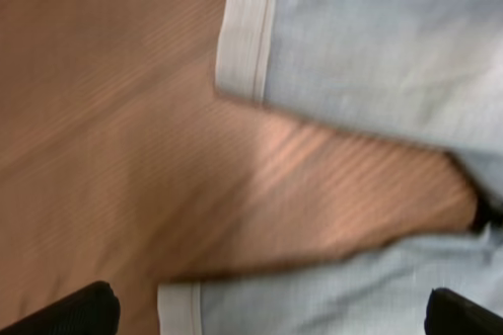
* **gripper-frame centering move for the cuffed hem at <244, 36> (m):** 0.02 left and 0.06 up
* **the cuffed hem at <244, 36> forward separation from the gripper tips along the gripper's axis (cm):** 21
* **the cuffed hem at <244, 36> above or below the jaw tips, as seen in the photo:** above
